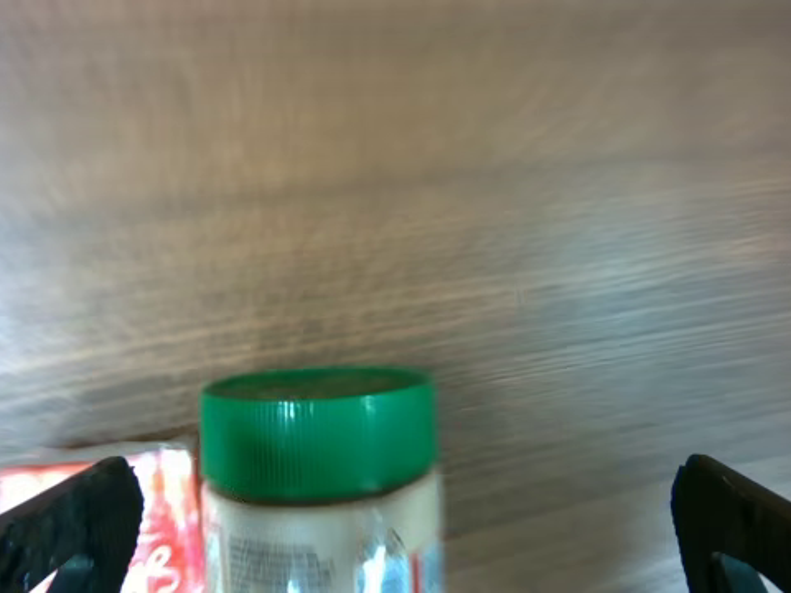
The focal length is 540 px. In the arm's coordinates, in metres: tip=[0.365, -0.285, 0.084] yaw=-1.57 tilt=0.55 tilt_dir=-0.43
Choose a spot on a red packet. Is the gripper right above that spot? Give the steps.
Red packet: pixel (165, 527)
Where the gripper would land: (376, 450)
Offset right in the picture ≈ -0.051 m
Offset up in the picture ≈ -0.029 m
Picture right, in the arm's axes = (cos(yaw), sin(yaw)) = (cos(-1.57), sin(-1.57)) = (0.001, -1.000)
Picture up, in the arm's axes = (-sin(yaw), cos(yaw)) = (1.000, 0.001)
Move = offset right * picture right + offset up * picture up = -0.051 * (0.001, -1.000) + (-0.029) * (1.000, 0.001) = (-0.029, 0.051) m
Goal = tip + move = (0.365, -0.285) + (-0.029, 0.051) = (0.336, -0.234) m
Length of the move = sqrt((-0.029)^2 + 0.051^2) = 0.059 m
Lined up (within 0.02 m)? 0.059 >= 0.02, so no
